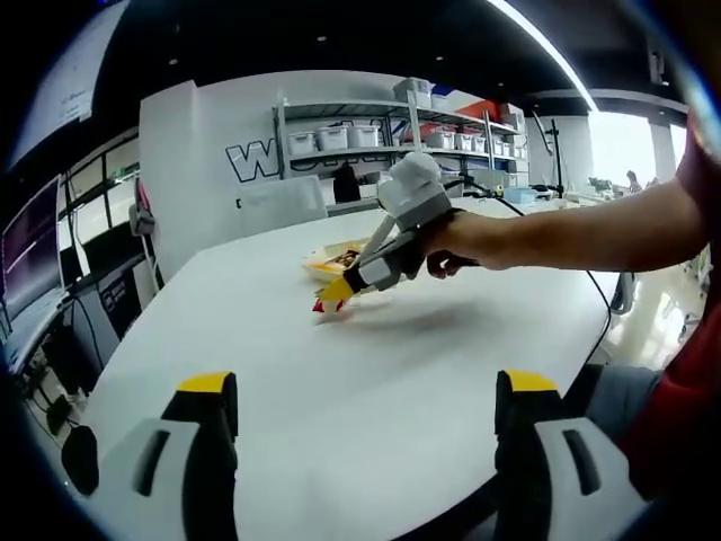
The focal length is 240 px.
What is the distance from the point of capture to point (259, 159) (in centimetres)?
233.1

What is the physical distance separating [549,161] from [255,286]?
5517 mm

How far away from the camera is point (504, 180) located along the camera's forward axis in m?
2.460

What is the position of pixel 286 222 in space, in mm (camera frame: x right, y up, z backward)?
(-403, 245, -1166)

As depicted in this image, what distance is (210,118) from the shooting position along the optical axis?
6.093ft

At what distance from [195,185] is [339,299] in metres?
2.649

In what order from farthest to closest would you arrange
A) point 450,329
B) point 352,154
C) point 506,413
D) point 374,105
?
point 352,154
point 374,105
point 450,329
point 506,413

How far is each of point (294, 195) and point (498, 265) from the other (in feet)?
3.760

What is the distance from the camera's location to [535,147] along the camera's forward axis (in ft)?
11.944

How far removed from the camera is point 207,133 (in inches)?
74.82

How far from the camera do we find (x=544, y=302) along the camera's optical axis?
0.266 m

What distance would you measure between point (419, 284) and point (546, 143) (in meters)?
1.964

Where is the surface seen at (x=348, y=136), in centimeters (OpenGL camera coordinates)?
(-17.0, 138.4, -220.2)

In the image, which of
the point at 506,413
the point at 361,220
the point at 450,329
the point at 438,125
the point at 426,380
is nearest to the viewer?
the point at 506,413

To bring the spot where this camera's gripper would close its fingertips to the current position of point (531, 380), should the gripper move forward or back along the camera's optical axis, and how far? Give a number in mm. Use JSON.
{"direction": "back", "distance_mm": 46}

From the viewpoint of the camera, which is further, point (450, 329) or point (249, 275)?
point (249, 275)

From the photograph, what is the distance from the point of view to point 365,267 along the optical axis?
0.820 ft

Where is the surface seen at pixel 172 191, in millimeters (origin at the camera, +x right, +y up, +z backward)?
(-2018, 832, -1794)

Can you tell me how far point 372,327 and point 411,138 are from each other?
319.3 centimetres

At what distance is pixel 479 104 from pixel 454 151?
1.891 m

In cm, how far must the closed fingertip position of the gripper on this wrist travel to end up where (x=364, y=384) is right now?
9.4

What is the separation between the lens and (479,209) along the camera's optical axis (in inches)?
39.54

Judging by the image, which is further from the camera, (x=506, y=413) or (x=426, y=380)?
(x=426, y=380)

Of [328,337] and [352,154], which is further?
[352,154]

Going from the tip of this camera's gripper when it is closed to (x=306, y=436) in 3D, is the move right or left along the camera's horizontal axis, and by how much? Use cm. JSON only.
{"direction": "left", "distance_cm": 4.3}

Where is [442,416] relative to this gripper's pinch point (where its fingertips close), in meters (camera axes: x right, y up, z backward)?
(0.063, -0.065, -0.031)

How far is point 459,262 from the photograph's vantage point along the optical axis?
27.0 cm
